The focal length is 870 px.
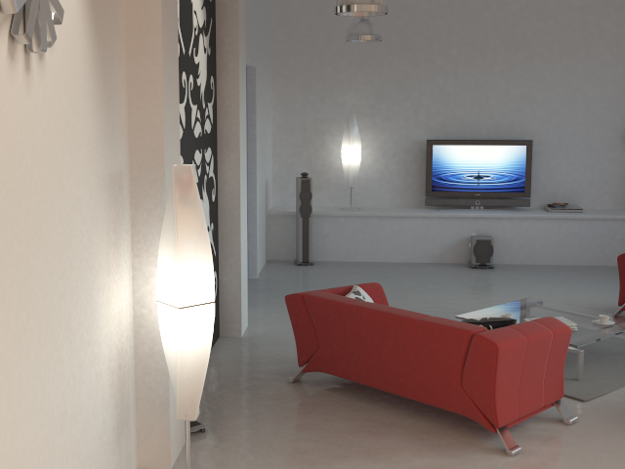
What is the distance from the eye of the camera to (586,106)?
11.4 m

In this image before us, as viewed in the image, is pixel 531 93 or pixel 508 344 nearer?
pixel 508 344

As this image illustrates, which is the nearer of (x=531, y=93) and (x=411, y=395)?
(x=411, y=395)

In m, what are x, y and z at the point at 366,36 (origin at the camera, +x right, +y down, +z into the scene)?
(0.55, -2.02, 8.86)

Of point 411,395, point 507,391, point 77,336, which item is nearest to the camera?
point 77,336

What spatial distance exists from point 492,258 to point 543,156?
169 cm

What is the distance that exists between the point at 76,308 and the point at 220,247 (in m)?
3.75

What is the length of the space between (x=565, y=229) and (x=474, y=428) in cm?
599

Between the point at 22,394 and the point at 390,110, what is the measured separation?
886 centimetres

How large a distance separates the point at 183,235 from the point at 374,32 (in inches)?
201

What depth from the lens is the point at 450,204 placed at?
11.5 m

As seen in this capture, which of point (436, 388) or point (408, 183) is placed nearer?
point (436, 388)

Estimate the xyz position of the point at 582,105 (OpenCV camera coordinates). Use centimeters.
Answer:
(352, -169, 1143)

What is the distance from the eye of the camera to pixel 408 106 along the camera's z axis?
38.0ft

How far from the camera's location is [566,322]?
7.06 metres

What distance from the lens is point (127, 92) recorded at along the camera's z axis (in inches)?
184

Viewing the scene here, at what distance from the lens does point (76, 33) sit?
12.6 ft

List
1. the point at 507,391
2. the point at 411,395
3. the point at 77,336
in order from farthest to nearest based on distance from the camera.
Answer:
1. the point at 411,395
2. the point at 507,391
3. the point at 77,336

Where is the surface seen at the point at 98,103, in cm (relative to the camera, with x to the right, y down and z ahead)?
(-104, -64, 417)

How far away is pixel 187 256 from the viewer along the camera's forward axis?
4.44 m

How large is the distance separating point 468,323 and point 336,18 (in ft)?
22.9

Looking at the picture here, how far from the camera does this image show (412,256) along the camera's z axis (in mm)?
11282

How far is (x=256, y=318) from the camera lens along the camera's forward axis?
843 centimetres
